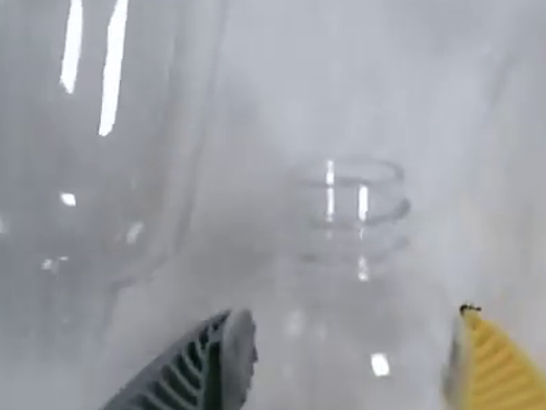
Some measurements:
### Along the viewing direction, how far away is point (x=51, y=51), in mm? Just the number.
142

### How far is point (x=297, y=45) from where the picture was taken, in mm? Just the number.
137

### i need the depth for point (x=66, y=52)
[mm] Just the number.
142

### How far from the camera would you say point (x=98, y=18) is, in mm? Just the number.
140

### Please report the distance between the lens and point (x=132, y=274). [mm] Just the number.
151

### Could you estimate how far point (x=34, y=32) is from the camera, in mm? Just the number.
141

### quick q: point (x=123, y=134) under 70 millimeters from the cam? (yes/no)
no

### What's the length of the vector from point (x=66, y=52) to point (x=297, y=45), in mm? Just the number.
51

